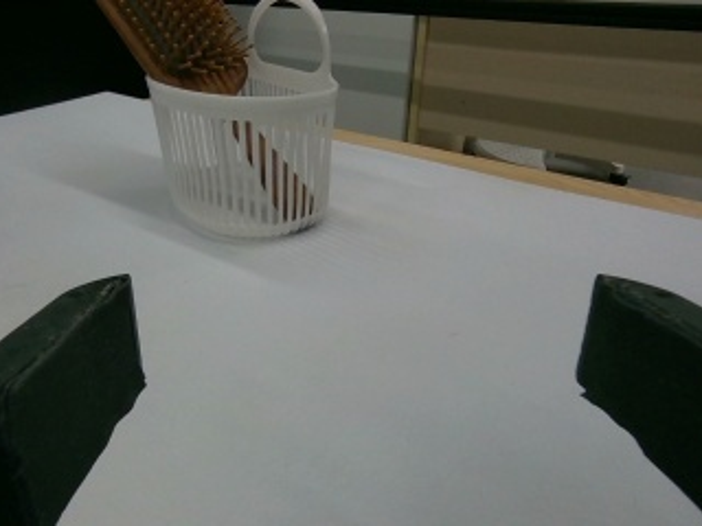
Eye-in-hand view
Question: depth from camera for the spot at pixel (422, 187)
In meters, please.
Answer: The camera is 0.403 meters from the spot at pixel (422, 187).

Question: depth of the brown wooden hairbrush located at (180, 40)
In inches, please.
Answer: It's about 11.9 inches away.

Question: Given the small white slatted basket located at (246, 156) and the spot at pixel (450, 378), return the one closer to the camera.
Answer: The spot at pixel (450, 378).

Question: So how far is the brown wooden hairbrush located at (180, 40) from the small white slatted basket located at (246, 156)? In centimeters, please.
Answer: 9.7 centimeters

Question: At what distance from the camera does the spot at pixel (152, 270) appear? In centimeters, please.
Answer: The camera is 28.2 centimeters from the spot at pixel (152, 270).

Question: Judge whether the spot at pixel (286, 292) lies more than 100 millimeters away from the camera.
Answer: yes

